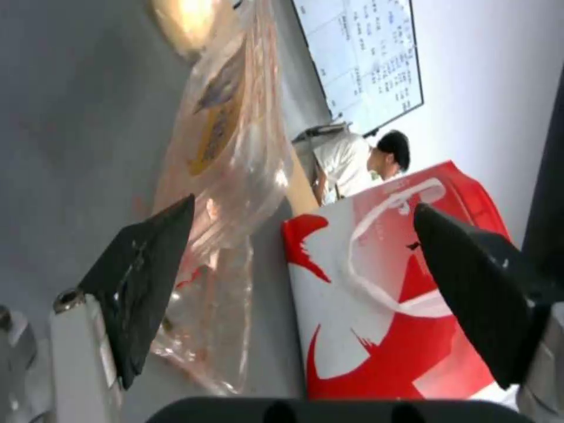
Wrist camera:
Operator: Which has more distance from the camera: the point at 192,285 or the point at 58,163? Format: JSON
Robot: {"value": "point at 192,285"}
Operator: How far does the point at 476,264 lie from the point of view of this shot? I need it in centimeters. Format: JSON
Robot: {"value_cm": 9.0}
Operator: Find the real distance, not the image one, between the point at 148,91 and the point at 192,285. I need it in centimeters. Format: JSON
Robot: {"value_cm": 13.6}
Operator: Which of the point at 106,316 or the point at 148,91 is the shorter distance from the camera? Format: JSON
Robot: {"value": "point at 106,316"}
